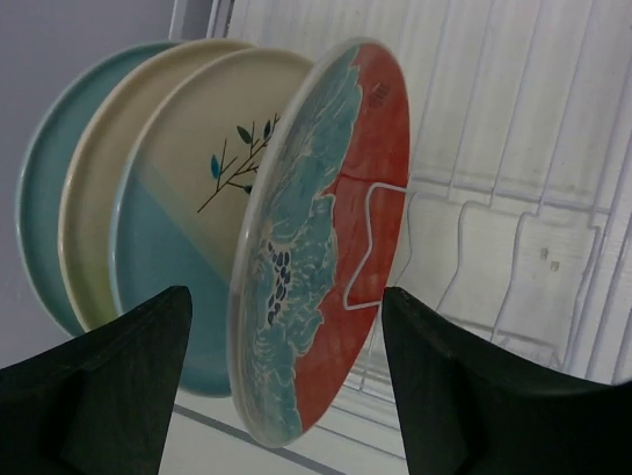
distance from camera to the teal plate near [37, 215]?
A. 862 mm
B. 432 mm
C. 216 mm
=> C
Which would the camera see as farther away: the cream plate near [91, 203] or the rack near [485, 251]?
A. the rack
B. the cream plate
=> A
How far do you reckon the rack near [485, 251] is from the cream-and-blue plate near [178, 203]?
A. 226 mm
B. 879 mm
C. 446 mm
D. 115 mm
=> A
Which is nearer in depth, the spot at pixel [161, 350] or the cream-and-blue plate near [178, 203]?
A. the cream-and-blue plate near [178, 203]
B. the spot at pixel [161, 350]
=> B
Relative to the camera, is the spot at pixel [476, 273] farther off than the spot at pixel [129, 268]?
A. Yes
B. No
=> A
